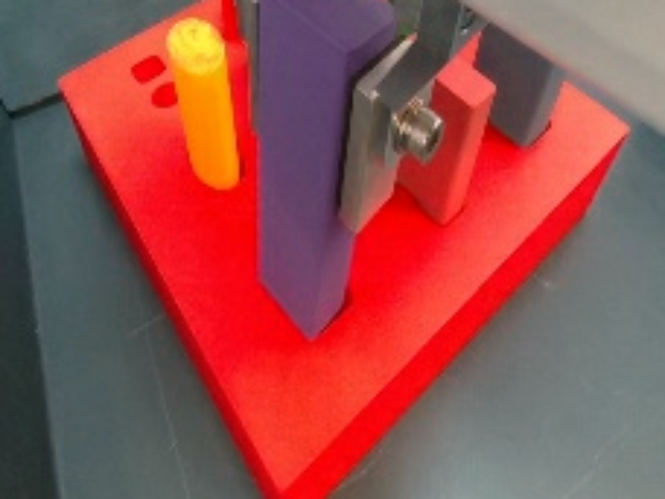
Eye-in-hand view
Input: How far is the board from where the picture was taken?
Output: The board sits about 0.19m away.
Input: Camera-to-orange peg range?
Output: Its depth is about 0.20m.
